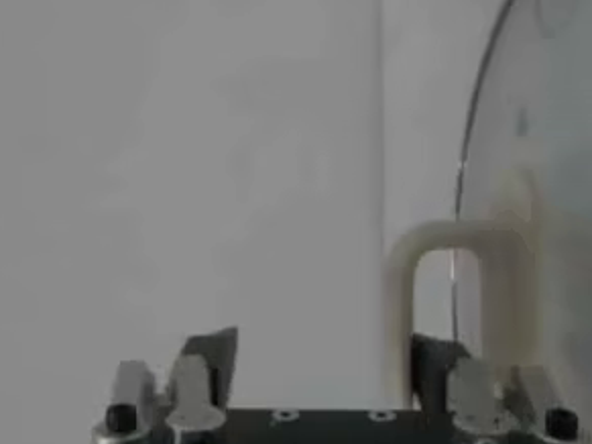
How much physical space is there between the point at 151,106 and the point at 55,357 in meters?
0.212

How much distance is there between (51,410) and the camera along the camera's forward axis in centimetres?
53.4

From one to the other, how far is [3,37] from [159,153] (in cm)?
15.3

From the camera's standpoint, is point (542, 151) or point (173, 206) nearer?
point (542, 151)

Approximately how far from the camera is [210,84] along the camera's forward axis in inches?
20.84

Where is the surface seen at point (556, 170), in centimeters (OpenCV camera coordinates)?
(9.3, -1.9, 24.0)

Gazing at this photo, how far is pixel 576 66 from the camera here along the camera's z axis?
220 millimetres

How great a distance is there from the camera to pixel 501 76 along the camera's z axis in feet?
0.930

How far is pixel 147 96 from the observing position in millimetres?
526

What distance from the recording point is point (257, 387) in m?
0.543

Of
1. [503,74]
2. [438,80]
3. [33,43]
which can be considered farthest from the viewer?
[33,43]

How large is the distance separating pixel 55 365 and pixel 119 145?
18.1 centimetres

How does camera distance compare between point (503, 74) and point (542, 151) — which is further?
point (503, 74)

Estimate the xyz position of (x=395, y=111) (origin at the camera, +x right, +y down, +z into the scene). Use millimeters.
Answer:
(72, -81, 487)

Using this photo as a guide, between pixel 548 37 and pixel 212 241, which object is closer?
pixel 548 37

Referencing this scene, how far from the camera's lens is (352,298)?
543mm

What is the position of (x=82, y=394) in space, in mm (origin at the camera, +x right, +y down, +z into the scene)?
(-170, 136, 535)

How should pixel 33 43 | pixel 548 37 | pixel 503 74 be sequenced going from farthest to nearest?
1. pixel 33 43
2. pixel 503 74
3. pixel 548 37

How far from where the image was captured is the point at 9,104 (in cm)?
51.9

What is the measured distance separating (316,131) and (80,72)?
0.193 metres

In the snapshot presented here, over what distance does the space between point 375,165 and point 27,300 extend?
29.6 cm

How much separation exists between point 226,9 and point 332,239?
0.202 meters

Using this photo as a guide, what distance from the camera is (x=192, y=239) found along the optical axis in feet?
1.755
